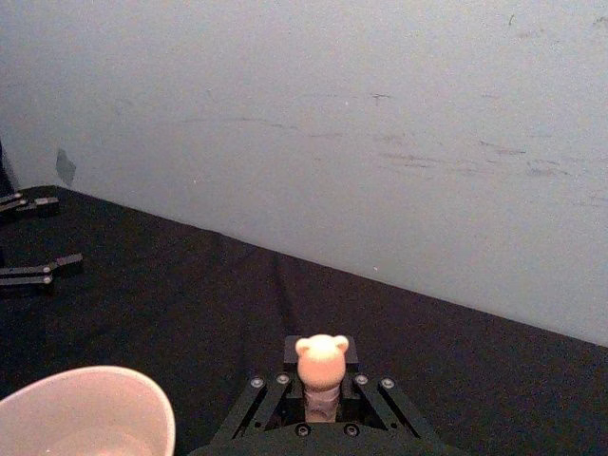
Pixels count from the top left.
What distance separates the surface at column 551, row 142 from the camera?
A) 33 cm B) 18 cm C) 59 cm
A)
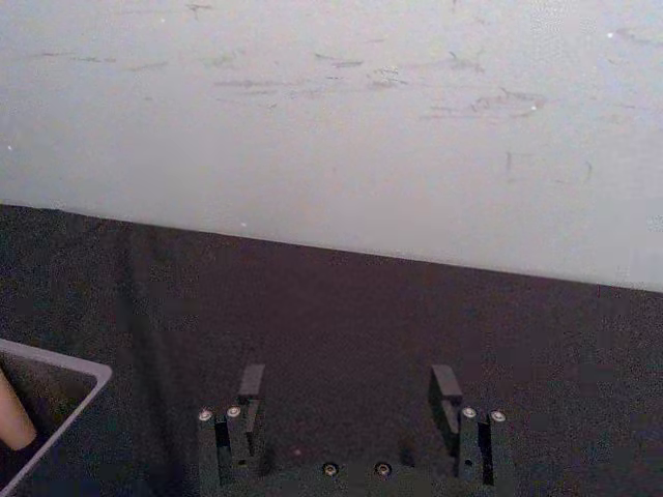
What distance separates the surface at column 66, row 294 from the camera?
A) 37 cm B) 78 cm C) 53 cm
A)
